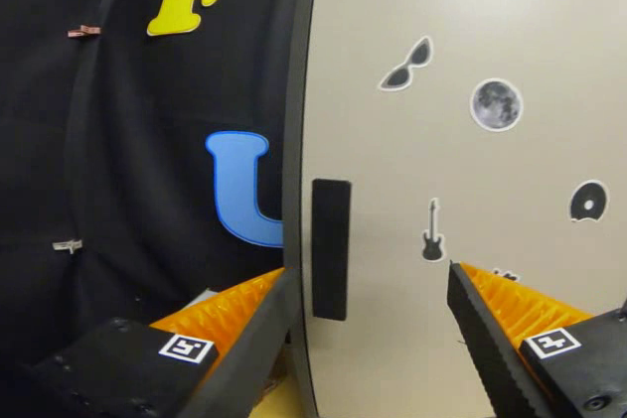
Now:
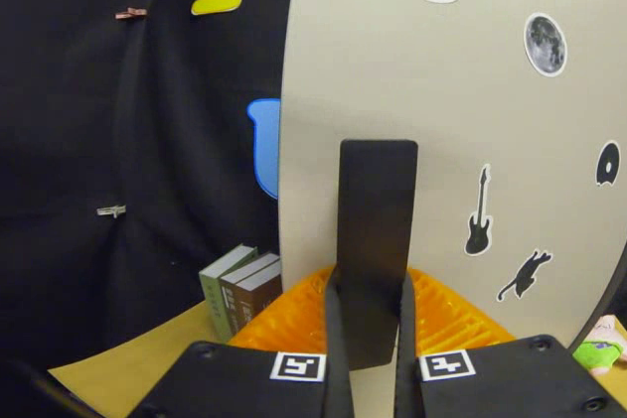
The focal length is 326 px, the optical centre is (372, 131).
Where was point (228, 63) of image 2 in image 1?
[184, 89]
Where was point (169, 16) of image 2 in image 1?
[123, 35]
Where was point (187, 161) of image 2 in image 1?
[142, 197]
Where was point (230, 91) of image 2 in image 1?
[187, 122]
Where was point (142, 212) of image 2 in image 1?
[99, 249]
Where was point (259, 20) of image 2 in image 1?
[218, 43]
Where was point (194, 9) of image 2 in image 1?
[150, 29]
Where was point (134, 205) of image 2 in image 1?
[90, 240]
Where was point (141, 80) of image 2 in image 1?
[93, 106]
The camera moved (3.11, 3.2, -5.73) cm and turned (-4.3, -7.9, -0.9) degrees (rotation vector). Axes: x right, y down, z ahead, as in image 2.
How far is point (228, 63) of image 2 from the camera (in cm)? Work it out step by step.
In image 1: (184, 89)
Lens distortion: too large to triangulate
Depth ≈ 75.6 cm
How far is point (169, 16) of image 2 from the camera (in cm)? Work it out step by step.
In image 1: (123, 35)
Lens distortion: too large to triangulate
Depth ≈ 76.3 cm
